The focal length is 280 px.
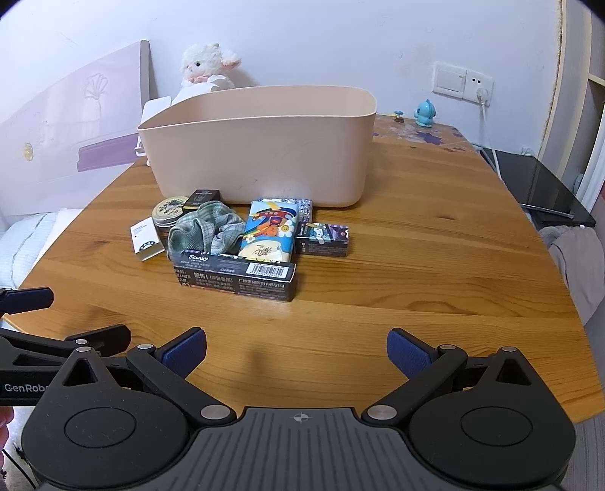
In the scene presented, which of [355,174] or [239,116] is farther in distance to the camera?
[239,116]

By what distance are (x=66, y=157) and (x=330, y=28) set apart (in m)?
0.998

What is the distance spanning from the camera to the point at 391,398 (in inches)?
2.47

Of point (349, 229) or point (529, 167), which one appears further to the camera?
point (529, 167)

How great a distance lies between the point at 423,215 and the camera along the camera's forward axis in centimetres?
32.5

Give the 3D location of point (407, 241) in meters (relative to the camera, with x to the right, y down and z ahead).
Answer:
(0.117, -0.026, 0.291)

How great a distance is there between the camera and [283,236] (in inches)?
9.96

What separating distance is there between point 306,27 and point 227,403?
0.764 metres

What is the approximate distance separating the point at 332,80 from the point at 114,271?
65.6 cm

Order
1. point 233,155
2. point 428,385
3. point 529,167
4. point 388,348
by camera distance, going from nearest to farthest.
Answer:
point 428,385 < point 388,348 < point 233,155 < point 529,167

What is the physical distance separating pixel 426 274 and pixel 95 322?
0.333 metres

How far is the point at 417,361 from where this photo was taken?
0.102 m

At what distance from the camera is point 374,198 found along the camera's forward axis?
0.352 meters

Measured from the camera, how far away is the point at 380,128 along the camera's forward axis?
56.5 cm

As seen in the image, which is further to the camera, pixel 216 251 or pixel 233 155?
pixel 233 155

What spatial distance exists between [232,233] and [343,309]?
0.423 ft

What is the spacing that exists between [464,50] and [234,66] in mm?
583

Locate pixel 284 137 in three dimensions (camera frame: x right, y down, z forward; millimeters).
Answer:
(-15, -126, 259)

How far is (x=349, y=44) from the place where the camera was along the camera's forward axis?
0.532 metres

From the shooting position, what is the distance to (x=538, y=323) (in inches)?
7.93

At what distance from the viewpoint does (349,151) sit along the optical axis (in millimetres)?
268

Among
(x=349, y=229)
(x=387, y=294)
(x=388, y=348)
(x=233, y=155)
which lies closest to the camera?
(x=388, y=348)

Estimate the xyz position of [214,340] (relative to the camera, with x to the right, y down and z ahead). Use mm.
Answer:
(-68, 60, 216)
